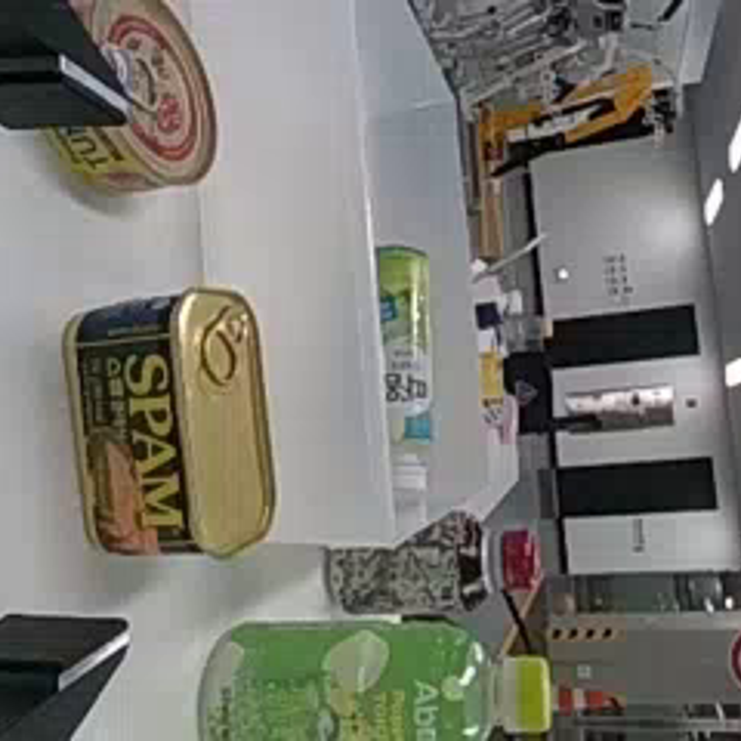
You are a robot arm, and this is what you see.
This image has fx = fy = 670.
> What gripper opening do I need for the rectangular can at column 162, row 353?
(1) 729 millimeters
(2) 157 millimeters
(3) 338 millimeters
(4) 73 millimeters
4
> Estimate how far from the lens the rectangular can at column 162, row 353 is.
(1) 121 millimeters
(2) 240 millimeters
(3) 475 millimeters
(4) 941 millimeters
2
